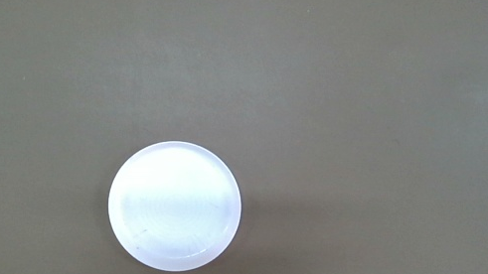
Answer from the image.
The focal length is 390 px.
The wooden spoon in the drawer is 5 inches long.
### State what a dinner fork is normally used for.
picking up and eating food

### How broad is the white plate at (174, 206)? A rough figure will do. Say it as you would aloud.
nineteen centimetres

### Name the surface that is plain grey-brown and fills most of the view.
a tabletop or similar flat surface

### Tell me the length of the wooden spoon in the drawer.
The wooden spoon in the drawer is 5 inches long.

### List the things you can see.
a round white plate or lid, a grey-brown surface

